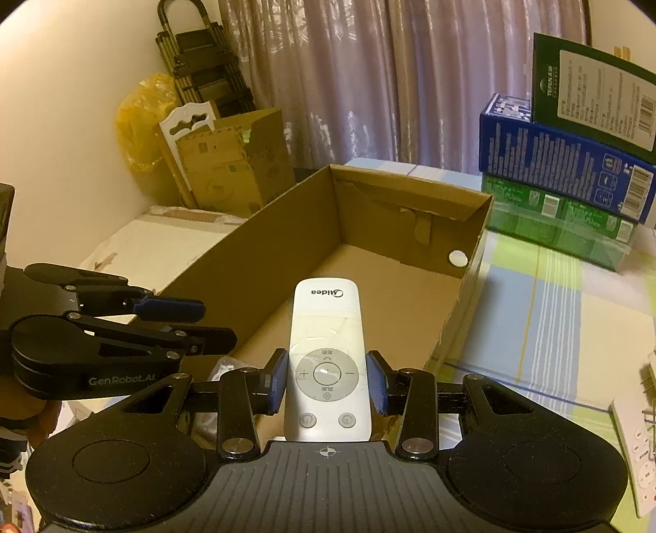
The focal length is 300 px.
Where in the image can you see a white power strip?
(636, 443)

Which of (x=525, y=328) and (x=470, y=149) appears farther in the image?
(x=470, y=149)

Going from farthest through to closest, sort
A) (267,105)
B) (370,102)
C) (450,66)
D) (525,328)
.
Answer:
(267,105)
(370,102)
(450,66)
(525,328)

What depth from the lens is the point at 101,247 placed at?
4.155ft

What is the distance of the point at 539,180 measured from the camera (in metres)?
0.331

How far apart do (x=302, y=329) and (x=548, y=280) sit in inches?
14.63

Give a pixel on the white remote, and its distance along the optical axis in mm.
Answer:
(328, 361), 140 mm

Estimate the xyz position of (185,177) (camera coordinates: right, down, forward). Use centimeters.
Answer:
(-63.1, -47.3, 121.8)

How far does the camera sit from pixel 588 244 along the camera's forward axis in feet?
1.077

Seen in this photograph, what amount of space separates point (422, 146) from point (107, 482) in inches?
61.89

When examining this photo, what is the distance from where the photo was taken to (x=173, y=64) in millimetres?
1171

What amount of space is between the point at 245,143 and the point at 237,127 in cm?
7.0

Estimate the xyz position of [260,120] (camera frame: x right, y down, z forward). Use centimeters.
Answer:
(-23.8, -58.9, 98.6)

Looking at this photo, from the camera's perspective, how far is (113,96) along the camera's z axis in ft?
3.380

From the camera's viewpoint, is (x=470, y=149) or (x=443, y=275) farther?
(x=470, y=149)

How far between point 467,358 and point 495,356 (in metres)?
0.033

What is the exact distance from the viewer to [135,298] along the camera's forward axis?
184mm

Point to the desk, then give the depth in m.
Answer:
(545, 312), 0.310 m

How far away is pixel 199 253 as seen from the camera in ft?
3.361

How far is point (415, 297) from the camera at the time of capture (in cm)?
36.2
